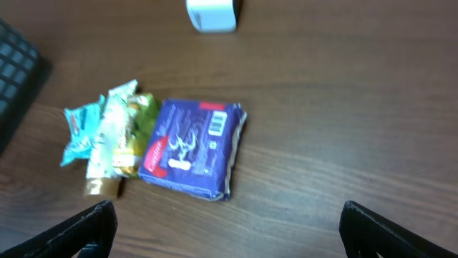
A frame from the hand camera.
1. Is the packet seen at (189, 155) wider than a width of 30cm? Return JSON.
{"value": false}
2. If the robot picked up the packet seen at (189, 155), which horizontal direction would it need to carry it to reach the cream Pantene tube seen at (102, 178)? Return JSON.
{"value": "left"}
